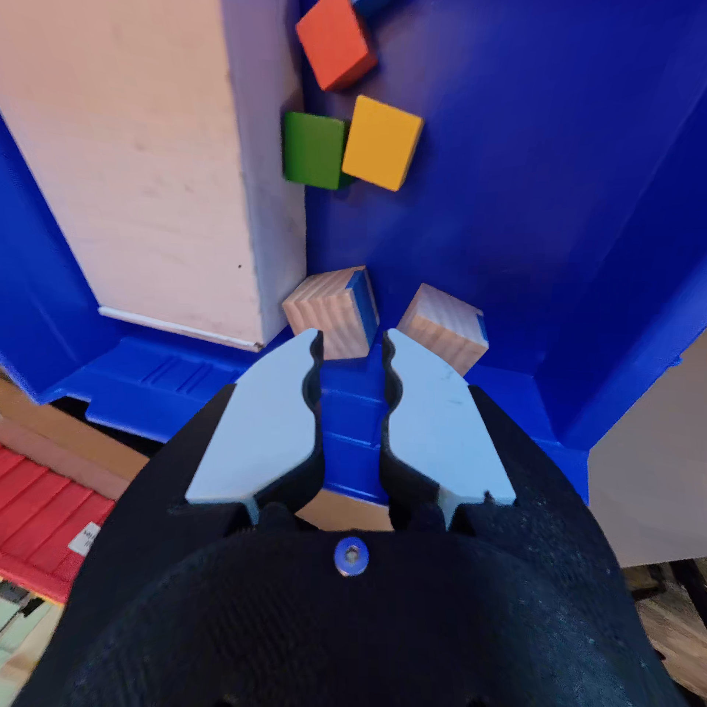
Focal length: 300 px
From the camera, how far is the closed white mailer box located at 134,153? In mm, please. 114
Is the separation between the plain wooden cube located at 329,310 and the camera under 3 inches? no
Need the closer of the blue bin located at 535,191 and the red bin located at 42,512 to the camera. blue bin
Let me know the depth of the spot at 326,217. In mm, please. 163
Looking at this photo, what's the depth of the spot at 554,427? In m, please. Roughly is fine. 0.16
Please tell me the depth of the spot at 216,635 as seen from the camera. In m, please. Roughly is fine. 0.04
